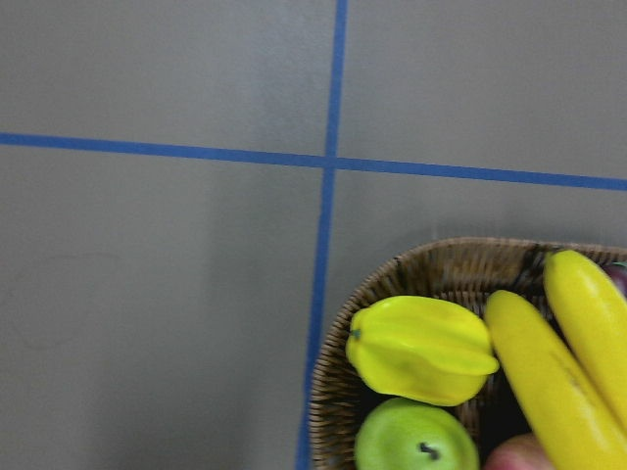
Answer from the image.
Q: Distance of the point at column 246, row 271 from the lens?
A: Somewhere near 13.7 in.
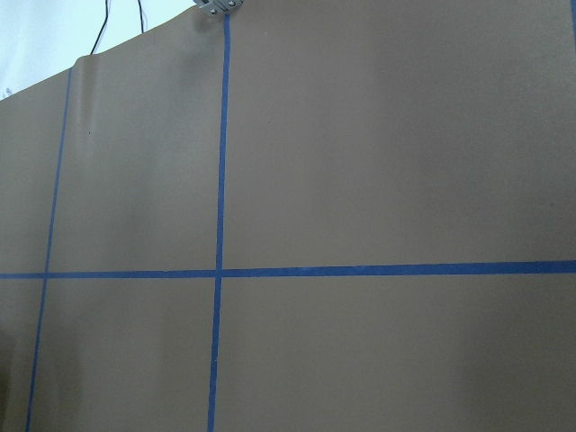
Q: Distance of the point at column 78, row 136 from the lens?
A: Somewhere near 29.3 in.
